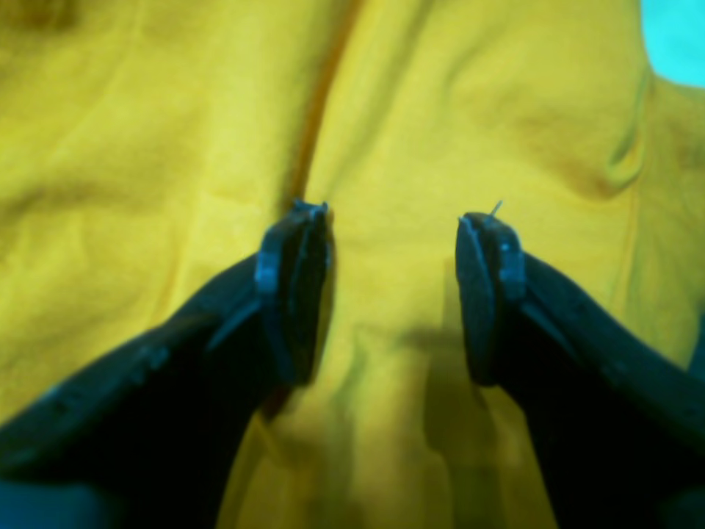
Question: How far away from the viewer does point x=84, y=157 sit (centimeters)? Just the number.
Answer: 12.2

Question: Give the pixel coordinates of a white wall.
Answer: not in view

